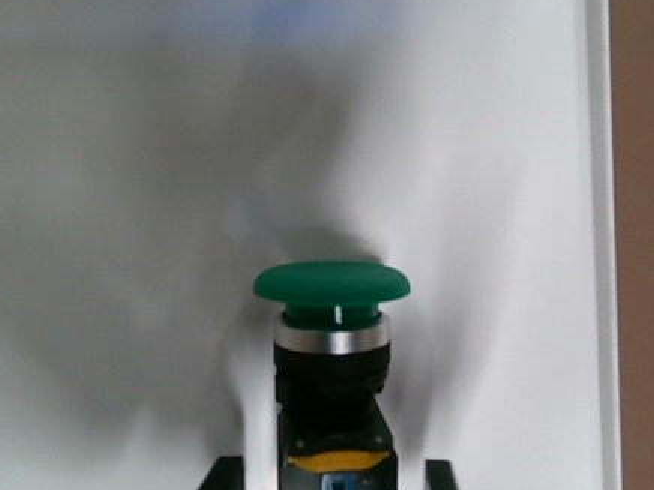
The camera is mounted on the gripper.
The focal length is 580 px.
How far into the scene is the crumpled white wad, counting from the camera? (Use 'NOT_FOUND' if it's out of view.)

NOT_FOUND

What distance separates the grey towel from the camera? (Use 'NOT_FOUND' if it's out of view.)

NOT_FOUND

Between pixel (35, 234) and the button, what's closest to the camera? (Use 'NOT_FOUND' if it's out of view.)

the button

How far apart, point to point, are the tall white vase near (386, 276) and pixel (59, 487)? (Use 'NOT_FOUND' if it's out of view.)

NOT_FOUND

